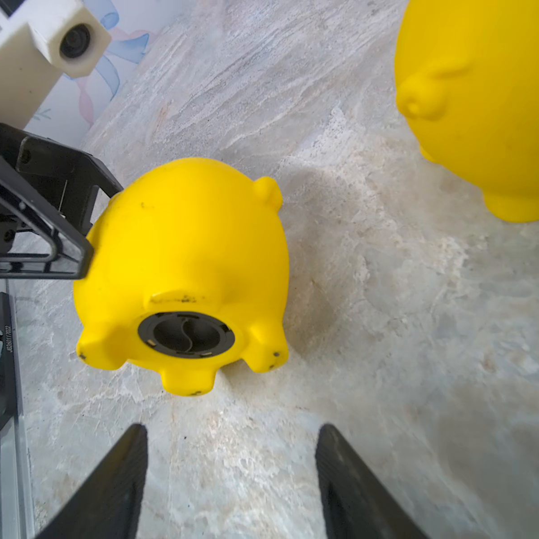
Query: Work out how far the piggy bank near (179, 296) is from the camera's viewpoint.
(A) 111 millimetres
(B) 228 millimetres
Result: A
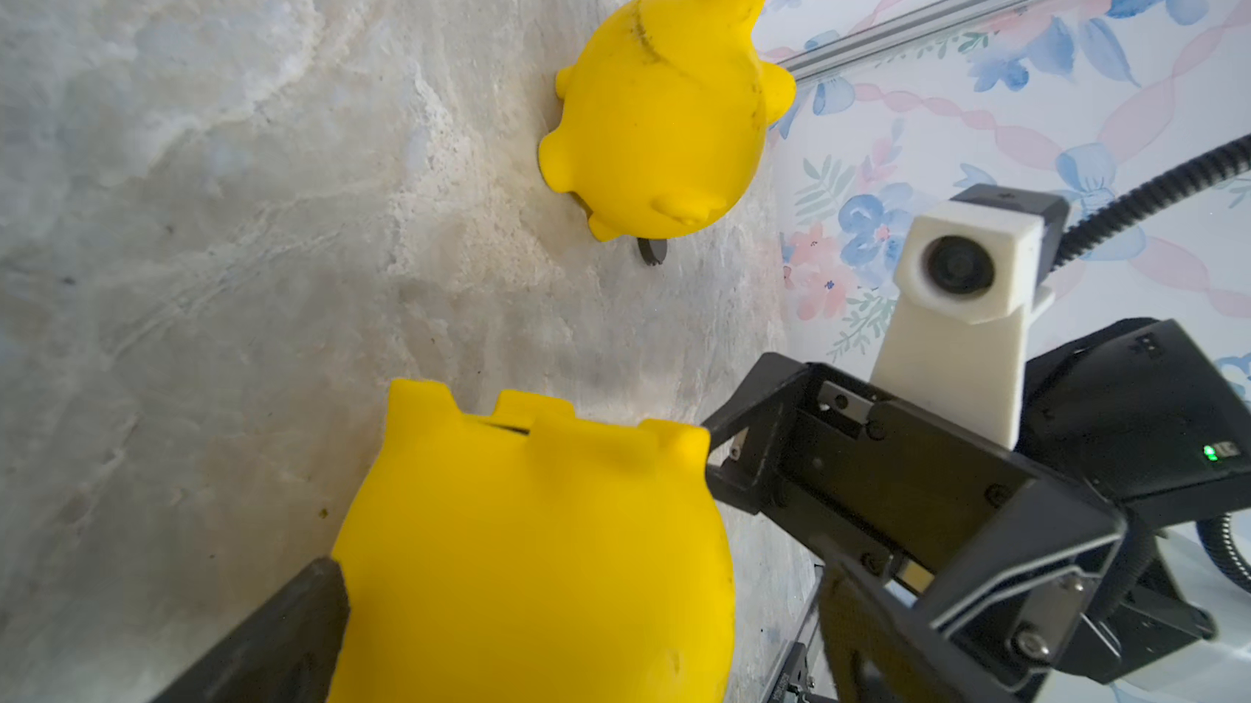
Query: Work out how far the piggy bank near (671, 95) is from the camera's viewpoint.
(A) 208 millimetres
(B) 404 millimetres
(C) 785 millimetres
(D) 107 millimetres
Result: A
